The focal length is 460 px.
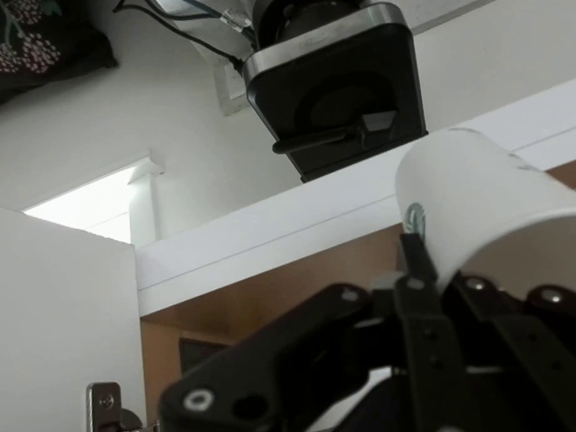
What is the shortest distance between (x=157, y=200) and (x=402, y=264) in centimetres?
75.2

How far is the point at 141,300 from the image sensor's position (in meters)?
0.33

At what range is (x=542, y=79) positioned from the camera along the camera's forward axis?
0.66 m

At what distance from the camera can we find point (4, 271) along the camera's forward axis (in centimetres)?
25.0

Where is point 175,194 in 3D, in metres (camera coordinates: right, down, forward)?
(-0.197, -0.038, 0.841)

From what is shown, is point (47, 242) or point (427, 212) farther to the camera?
point (47, 242)

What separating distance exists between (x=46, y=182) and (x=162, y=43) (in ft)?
1.20

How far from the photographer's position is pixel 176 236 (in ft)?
1.14

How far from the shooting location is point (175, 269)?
1.103ft

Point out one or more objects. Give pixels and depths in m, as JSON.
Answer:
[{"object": "brown bottom shelf", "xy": [330, 262], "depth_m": 0.326}, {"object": "metal hinge", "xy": [108, 409], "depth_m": 0.267}, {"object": "white paper cup", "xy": [481, 183], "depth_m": 0.146}]

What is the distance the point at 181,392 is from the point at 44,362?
194 mm

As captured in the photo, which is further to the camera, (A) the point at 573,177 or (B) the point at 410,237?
(A) the point at 573,177

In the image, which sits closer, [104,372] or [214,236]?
[104,372]

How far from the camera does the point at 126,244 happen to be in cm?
33.5

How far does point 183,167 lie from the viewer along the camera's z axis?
85.9cm

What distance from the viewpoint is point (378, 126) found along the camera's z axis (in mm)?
553

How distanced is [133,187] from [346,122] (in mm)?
474

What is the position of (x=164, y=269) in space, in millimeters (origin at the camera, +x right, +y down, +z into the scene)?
(-87, 38, 338)
